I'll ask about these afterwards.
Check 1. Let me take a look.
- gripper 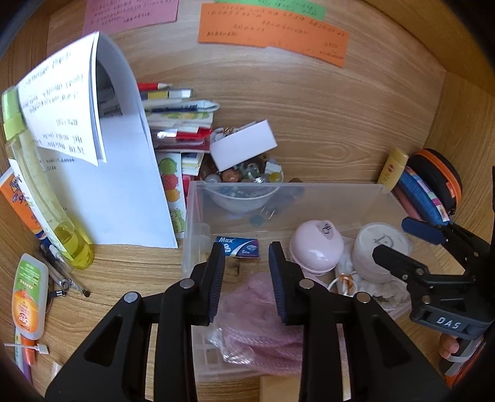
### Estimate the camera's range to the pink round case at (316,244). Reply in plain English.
Looking through the camera, the pink round case at (316,244) is about 7.1 inches away.

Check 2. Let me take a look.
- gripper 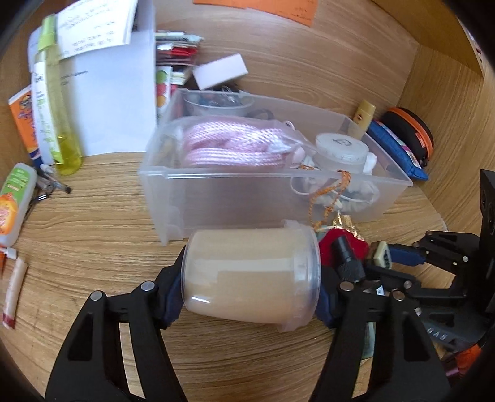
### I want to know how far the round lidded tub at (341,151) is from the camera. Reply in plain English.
Along the camera's viewing axis, the round lidded tub at (341,151) is 7.1 inches out.

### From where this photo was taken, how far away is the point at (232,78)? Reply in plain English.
The picture puts the point at (232,78) at a depth of 8.9 inches.

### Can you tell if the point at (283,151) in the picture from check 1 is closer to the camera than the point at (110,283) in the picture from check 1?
No

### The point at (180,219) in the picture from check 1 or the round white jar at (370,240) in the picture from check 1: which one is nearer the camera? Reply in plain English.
Between the point at (180,219) in the picture from check 1 and the round white jar at (370,240) in the picture from check 1, the lens is nearest to the round white jar at (370,240) in the picture from check 1.

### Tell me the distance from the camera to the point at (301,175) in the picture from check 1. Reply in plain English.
From the lens, the point at (301,175) in the picture from check 1 is about 12.9 inches away.

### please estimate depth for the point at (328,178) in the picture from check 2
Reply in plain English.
The depth of the point at (328,178) in the picture from check 2 is 4.7 inches.

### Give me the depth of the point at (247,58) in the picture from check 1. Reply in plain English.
The point at (247,58) in the picture from check 1 has a depth from the camera of 7.6 inches.

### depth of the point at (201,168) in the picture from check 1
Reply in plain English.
The distance between the camera and the point at (201,168) in the picture from check 1 comes out to 8.2 inches.

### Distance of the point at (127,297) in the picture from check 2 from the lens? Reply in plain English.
The estimated depth of the point at (127,297) in the picture from check 2 from the camera is 2.6 inches.

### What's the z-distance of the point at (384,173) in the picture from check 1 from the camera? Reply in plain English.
The distance from the camera to the point at (384,173) in the picture from check 1 is 12.7 inches.

